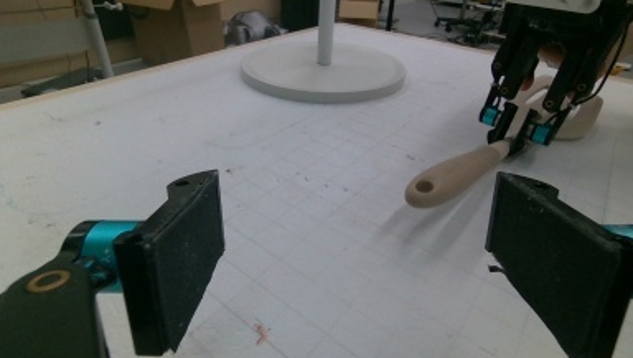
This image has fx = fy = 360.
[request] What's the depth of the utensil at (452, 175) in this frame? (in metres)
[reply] ~0.226 metres
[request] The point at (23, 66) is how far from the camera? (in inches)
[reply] ~78.7 inches
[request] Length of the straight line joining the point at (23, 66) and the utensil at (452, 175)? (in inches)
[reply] ~100.5 inches
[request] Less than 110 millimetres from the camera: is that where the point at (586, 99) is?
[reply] No
